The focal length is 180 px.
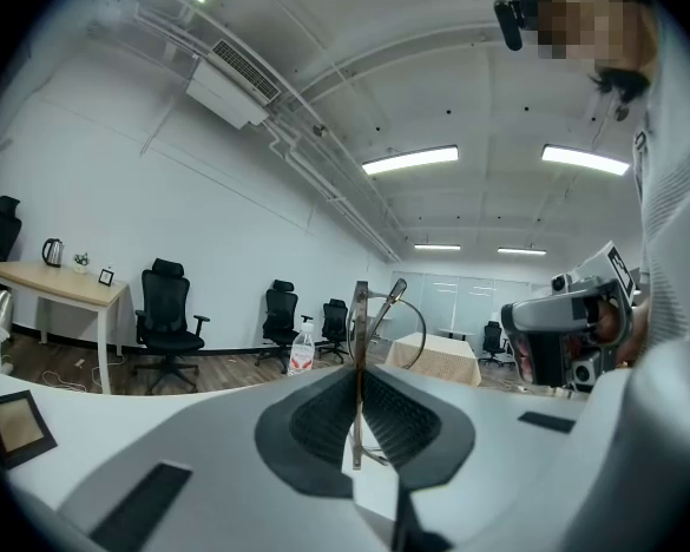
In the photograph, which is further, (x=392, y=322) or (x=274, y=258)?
(x=392, y=322)

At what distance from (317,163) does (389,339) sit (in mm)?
5187

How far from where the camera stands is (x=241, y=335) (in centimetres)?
234.5

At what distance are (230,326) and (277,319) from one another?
67.9cm

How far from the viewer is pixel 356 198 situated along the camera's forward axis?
4.008 meters

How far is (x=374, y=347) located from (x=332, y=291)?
1786 millimetres

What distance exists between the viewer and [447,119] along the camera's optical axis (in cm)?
180.5

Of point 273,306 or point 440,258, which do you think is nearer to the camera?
point 273,306

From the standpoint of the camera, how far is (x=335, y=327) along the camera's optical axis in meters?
3.498

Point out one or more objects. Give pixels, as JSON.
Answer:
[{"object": "glasses", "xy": [361, 328]}]

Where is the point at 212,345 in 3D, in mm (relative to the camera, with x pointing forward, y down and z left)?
(1995, 910, 1756)

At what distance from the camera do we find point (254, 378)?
5.970ft

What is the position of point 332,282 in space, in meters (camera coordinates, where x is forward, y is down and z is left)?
(3.948, 0.145, 0.290)

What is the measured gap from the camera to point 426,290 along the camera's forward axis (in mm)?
5363

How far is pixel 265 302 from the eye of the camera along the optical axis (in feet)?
8.762

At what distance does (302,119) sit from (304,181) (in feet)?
3.741

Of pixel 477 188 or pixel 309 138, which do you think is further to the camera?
pixel 477 188

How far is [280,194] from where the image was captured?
2.680m
